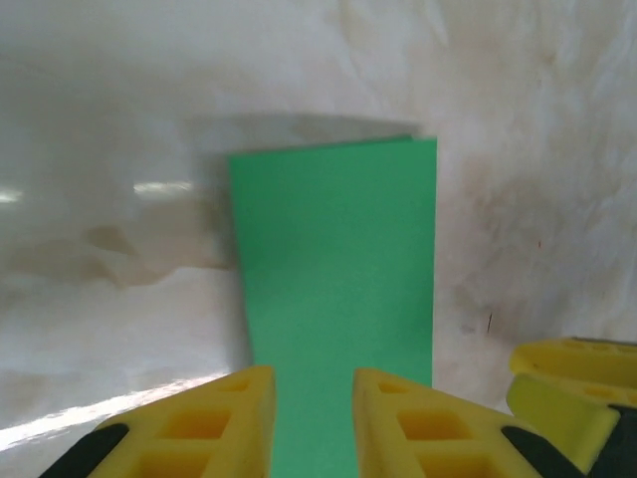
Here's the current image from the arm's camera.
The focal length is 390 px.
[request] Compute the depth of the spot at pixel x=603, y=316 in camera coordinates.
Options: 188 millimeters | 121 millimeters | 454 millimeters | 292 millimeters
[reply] 292 millimeters
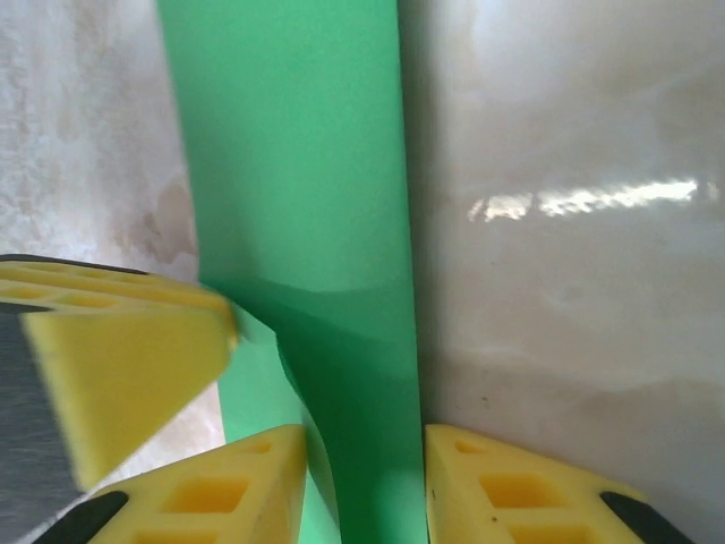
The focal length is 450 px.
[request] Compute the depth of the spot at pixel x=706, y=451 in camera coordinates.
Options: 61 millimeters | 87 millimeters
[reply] 61 millimeters
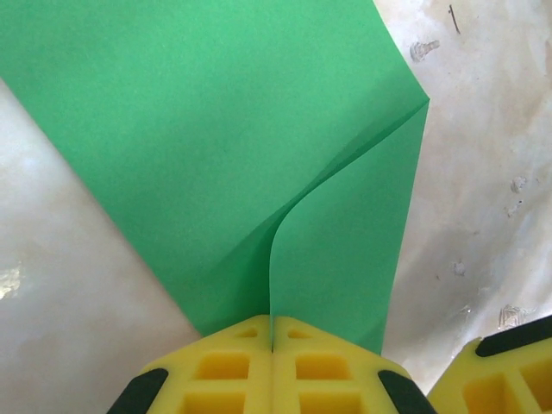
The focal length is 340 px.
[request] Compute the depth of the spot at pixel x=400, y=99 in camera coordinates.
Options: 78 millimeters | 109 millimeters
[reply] 109 millimeters
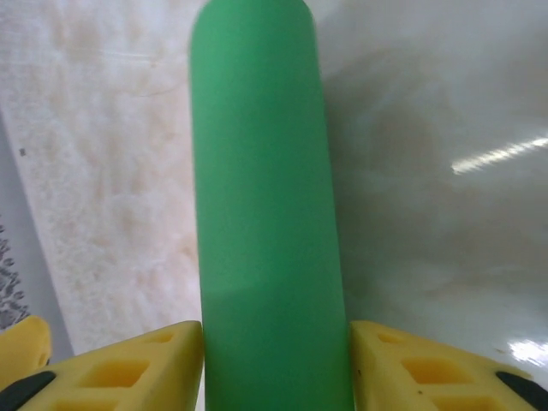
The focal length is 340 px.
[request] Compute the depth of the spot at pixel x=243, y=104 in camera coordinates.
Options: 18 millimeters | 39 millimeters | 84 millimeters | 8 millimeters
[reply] 84 millimeters
